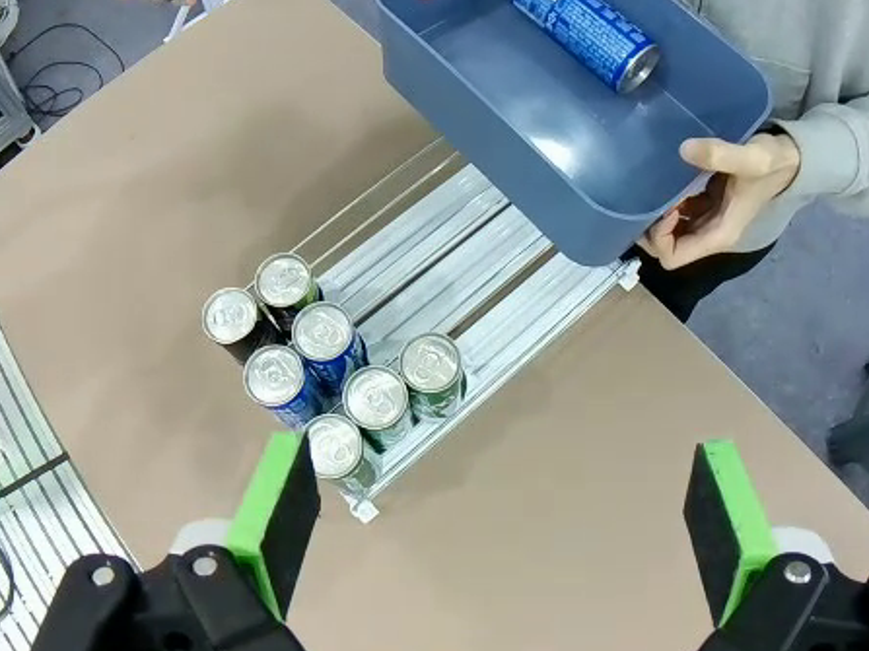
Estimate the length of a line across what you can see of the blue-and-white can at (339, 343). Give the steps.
True span ≈ 4.8 cm
Opposite edges: (308, 363), (358, 333)
Apparent span = √((358 − 308)² + (363 − 333)²) = 58 px
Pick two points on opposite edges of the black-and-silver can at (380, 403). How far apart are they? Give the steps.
True span ≈ 4.7 cm
Opposite edges: (358, 422), (403, 384)
Apparent span = √((403 − 358)² + (422 − 384)²) = 59 px
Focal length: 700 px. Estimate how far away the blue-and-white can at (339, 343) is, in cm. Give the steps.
Distance from the camera = focal length × true span ÷ apparent span = 700 × 4.8 ÷ 58 = 57.9 cm
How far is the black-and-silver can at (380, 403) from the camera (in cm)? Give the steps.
Distance from the camera = focal length × true span ÷ apparent span = 700 × 4.7 ÷ 59 = 55.8 cm
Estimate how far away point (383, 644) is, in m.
0.587
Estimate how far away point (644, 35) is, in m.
0.549
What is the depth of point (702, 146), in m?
0.445
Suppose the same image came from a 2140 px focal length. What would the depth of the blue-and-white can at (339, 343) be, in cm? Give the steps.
Distance from the camera = focal length × true span ÷ apparent span = 2140 × 4.8 ÷ 58 = 177.1 cm
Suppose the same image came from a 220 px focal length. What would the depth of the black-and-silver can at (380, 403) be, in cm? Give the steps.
Distance from the camera = focal length × true span ÷ apparent span = 220 × 4.7 ÷ 59 = 17.5 cm
